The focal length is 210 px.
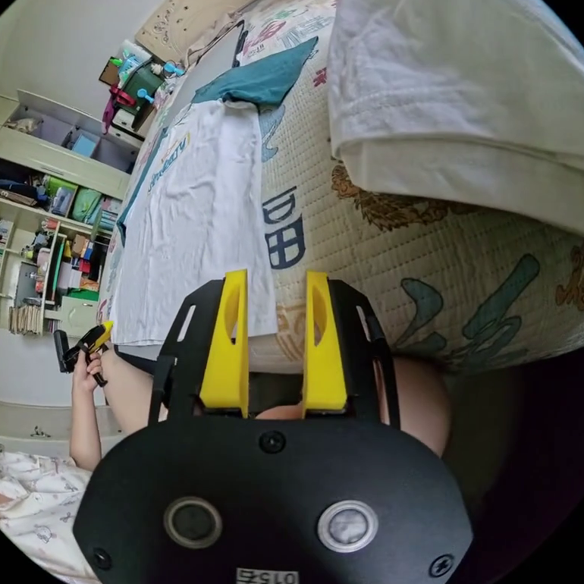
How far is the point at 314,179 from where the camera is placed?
223 millimetres

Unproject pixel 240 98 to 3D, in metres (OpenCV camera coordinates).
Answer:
(-0.089, -0.354, 0.284)

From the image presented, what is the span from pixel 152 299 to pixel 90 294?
9.205 ft

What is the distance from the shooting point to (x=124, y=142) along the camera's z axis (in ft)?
5.754

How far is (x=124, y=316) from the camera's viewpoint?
494 mm

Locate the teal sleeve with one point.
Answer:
(262, 80)

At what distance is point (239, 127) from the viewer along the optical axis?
31.3 cm

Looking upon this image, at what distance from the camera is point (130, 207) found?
2.089 feet

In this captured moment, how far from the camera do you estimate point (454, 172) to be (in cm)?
6.3

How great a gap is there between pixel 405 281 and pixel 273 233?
0.505ft

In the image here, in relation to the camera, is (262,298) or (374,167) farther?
(262,298)

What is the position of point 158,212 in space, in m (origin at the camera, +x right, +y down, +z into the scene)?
(-0.316, -0.186, 0.424)

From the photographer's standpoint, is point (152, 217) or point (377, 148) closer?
point (377, 148)

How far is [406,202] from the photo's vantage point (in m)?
0.170

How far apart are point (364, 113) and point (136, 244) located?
644mm

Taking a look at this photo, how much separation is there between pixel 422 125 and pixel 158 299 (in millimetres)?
438

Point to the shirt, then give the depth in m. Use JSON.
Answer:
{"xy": [193, 225], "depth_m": 0.323}

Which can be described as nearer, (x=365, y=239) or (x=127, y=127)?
(x=365, y=239)

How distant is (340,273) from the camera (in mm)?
199
